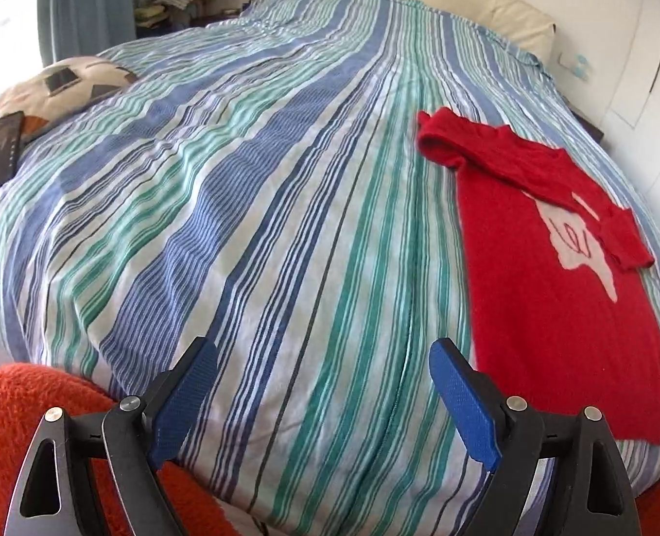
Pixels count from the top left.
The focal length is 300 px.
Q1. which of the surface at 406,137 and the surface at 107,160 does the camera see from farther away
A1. surface at 406,137

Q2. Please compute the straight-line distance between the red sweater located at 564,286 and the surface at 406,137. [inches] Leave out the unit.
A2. 9.9

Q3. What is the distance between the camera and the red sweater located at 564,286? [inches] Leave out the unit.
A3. 8.3

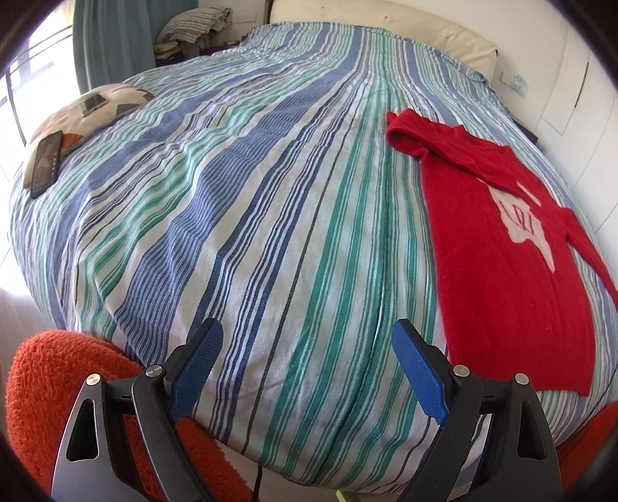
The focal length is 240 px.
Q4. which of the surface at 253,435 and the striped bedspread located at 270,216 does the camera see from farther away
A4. striped bedspread located at 270,216

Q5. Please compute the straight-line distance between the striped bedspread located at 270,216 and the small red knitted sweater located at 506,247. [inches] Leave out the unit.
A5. 9.7

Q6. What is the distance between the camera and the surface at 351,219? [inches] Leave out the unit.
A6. 7.8

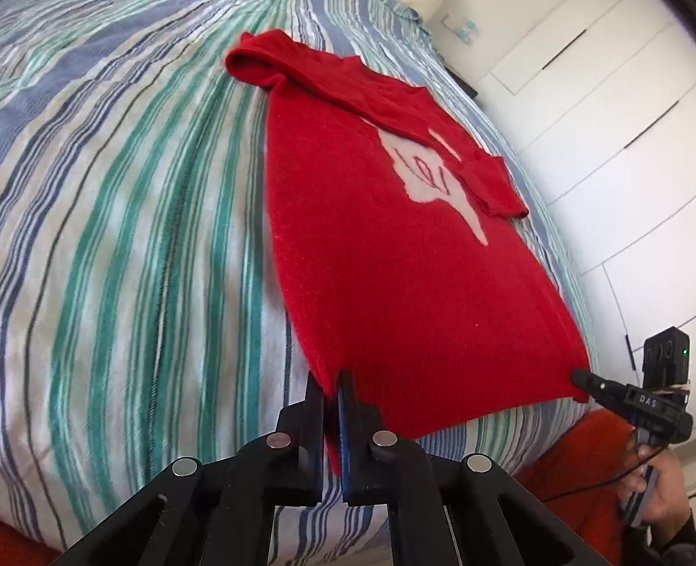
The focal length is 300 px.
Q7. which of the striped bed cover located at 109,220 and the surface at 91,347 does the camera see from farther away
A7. striped bed cover located at 109,220

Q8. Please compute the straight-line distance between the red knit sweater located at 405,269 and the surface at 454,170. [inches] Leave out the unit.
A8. 8.5

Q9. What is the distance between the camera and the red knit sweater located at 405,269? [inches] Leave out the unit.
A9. 7.5

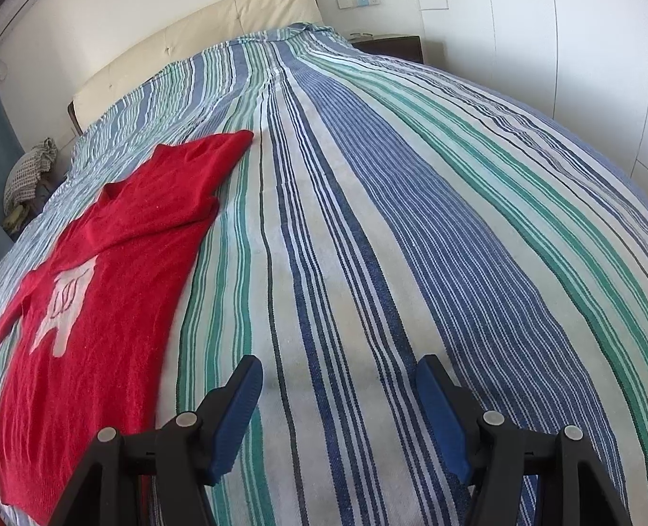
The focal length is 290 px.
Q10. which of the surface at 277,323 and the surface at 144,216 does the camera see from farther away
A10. surface at 144,216

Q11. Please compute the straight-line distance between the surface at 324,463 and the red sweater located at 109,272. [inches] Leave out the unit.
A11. 8.9

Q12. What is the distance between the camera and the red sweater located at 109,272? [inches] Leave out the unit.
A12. 8.0

